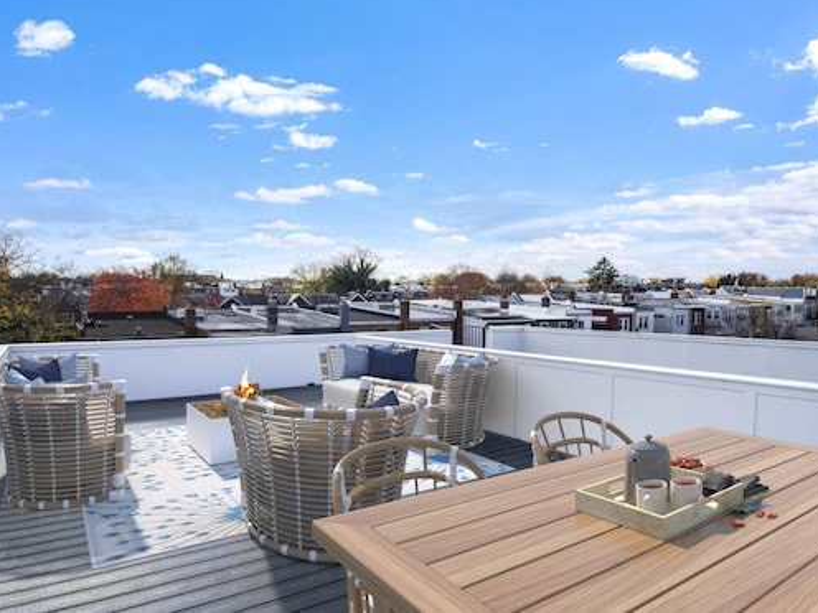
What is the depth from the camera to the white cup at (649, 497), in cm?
141.3
